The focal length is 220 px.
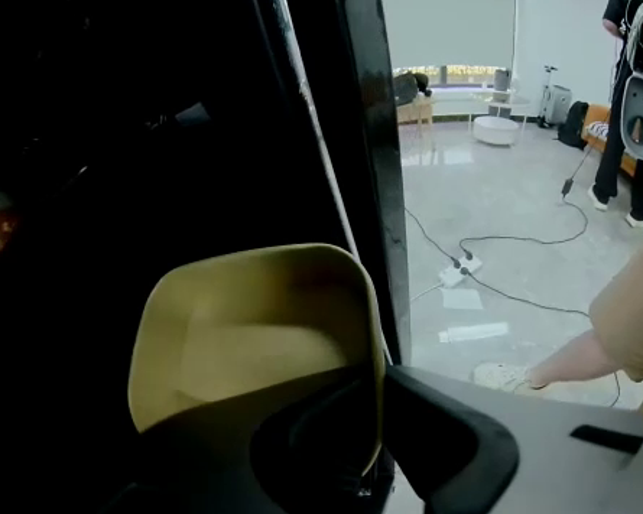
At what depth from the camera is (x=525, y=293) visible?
2.612 ft

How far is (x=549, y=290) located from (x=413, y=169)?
1.53 meters

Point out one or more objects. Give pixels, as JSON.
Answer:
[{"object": "dark fridge", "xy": [87, 110]}, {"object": "yellow open-topped container", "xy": [253, 325]}]

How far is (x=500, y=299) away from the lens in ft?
2.74

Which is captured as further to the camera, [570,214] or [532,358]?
[570,214]

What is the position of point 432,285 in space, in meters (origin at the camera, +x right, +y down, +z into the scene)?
(0.578, 0.151, 1.036)

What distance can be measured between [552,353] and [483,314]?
383mm

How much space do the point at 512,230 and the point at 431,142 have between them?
5.238 feet

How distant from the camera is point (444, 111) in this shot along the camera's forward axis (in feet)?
7.77

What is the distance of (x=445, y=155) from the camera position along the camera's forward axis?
6.146ft

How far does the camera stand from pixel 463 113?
7.467 ft

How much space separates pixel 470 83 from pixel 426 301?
10.821 feet

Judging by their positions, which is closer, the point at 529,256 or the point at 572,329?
the point at 572,329

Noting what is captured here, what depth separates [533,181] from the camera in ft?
4.17

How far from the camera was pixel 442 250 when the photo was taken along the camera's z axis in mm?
1152

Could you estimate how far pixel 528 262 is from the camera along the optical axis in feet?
2.92

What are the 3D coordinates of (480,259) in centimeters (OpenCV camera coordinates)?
(89.4, 1.2, 102.4)

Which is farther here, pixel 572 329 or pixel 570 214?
pixel 570 214
